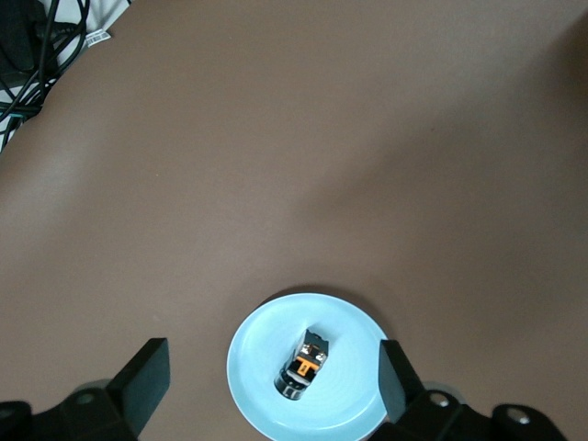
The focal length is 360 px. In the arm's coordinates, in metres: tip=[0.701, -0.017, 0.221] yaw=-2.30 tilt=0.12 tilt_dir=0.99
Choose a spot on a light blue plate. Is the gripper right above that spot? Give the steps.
Light blue plate: pixel (340, 408)
Going straight down, the gripper lands at: (311, 260)
Error right in the image ≈ 0.031 m
Error up in the image ≈ -0.171 m
Image right, in the arm's axes = (cos(yaw), sin(yaw)) = (cos(-2.30), sin(-2.30)) = (-0.666, -0.746)
Image up, in the arm's axes = (-sin(yaw), cos(yaw)) = (0.746, -0.666)
Move = error right × image right + error up × image up = 0.031 × (-0.666, -0.746) + (-0.171) × (0.746, -0.666) = (-0.148, 0.091) m
Goal = tip + move = (0.701, -0.017) + (-0.148, 0.091) = (0.553, 0.074) m
Length of the move = √((-0.148)² + 0.091²) = 0.174 m
Lined up (within 0.02 m)? 0.174 ≥ 0.02, so no
